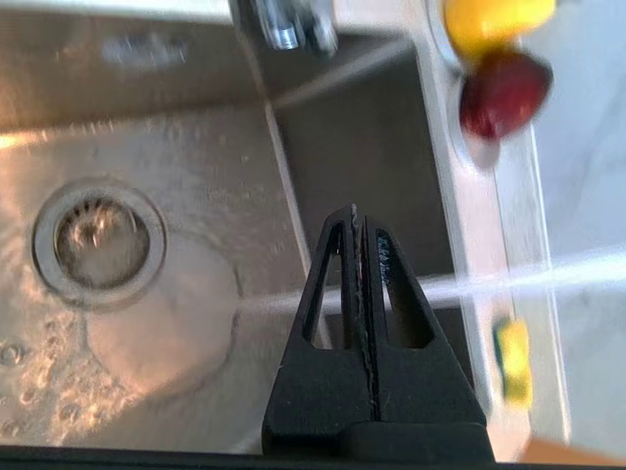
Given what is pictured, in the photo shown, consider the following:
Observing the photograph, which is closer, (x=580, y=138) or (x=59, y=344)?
(x=59, y=344)

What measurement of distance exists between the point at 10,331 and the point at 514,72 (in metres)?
0.475

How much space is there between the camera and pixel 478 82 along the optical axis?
397 millimetres

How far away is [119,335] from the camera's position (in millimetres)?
378

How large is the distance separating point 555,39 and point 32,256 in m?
0.524

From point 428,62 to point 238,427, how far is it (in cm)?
43.1

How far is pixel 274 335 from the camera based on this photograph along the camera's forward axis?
0.518 meters

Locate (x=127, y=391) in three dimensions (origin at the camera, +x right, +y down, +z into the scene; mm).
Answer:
(-167, 141, 379)

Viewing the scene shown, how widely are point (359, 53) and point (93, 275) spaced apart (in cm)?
31.9

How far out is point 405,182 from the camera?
45.1 cm

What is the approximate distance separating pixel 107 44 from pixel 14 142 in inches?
6.55

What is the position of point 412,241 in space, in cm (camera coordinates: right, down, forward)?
(10.9, 0.8, 46.4)

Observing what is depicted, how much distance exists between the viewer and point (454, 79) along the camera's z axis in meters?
0.413

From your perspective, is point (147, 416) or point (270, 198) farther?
point (270, 198)

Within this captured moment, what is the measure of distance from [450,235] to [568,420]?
31.5 centimetres

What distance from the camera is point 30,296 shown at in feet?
1.083

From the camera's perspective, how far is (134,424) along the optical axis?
0.381 m

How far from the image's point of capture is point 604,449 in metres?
0.515

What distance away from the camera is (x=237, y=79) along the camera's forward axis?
382 millimetres

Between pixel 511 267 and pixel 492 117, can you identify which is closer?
pixel 492 117

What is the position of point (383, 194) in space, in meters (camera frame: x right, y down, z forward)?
(0.078, -0.044, 0.472)
